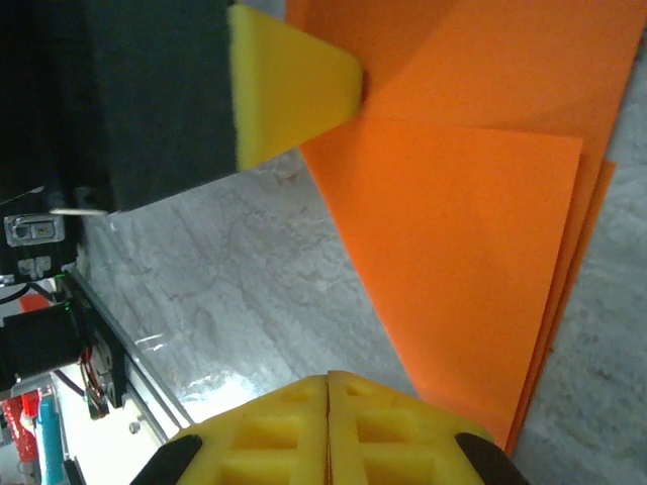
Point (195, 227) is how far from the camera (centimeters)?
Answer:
Roughly 20.0 cm.
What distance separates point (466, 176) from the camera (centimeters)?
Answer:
Roughly 9.3 cm.
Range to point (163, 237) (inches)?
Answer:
Roughly 9.1 in.
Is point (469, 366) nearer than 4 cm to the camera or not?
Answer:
No.
